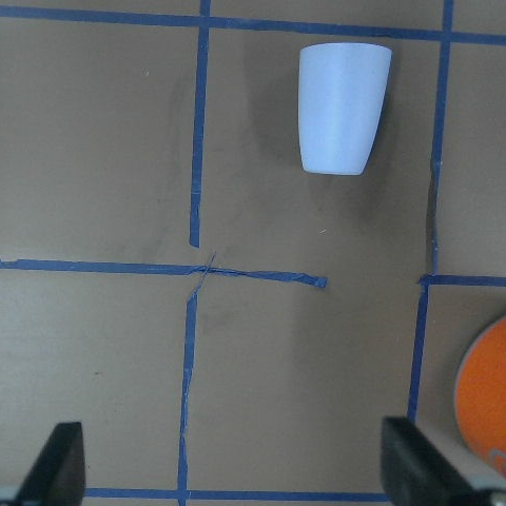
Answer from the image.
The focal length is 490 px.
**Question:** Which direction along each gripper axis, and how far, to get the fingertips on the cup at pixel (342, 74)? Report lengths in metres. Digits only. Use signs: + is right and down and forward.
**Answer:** [0.109, -0.181, 0.265]

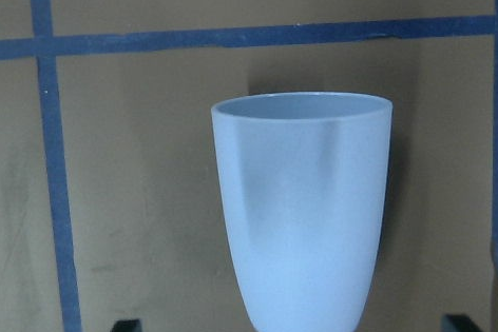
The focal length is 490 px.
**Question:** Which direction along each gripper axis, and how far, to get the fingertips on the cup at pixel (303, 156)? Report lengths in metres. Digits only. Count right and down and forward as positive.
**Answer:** [0.007, -0.054, 0.028]

